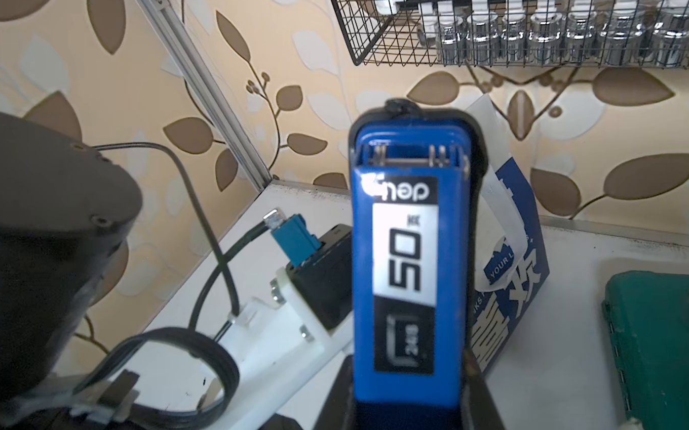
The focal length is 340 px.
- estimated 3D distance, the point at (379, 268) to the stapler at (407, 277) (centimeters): 0.6
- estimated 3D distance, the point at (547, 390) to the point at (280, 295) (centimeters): 36.9
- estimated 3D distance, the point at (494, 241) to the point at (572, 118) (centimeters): 20.5
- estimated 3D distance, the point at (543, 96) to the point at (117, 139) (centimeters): 68.5
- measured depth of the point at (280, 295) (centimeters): 15.3
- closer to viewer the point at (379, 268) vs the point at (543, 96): point at (379, 268)
